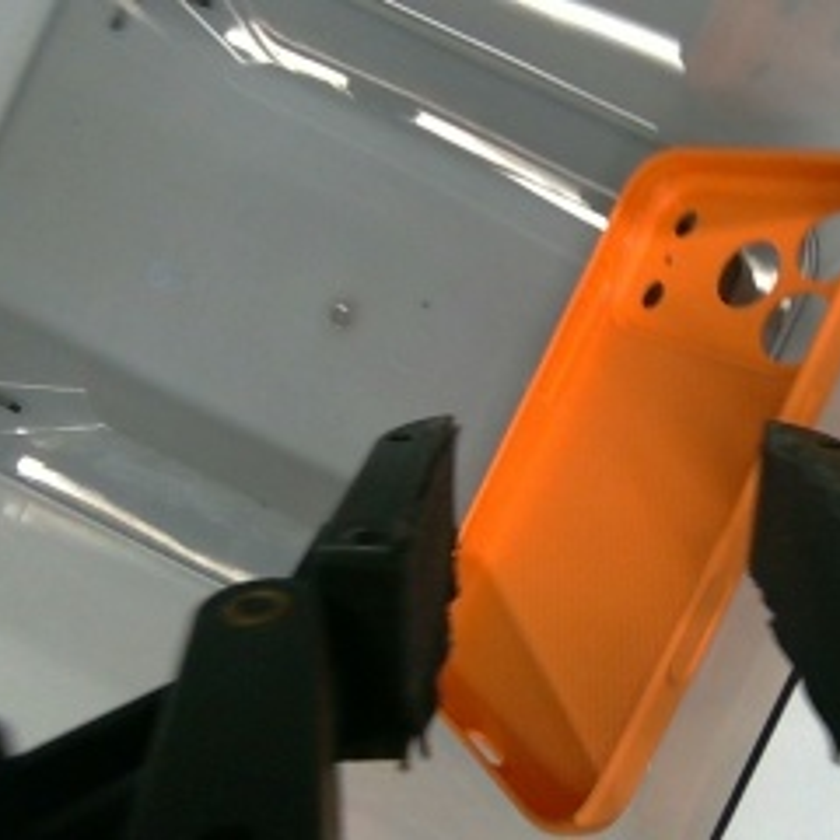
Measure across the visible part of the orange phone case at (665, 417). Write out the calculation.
Physical size ≈ 15.2 cm
Endpoints: (493, 772), (793, 155)
Size in pixels = √((793 - 493)² + (772 - 155)²) = 686 px
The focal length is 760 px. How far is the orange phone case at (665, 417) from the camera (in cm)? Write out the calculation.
Distance = focal length · physical size / size in pixels = 760 · 15.2 / 686 = 16.8 cm
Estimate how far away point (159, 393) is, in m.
0.213
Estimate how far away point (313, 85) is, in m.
0.211
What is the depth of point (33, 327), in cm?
21.4
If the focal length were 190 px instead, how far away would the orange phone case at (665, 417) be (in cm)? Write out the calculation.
Distance = focal length · physical size / size in pixels = 190 · 15.2 / 686 = 4.2 cm
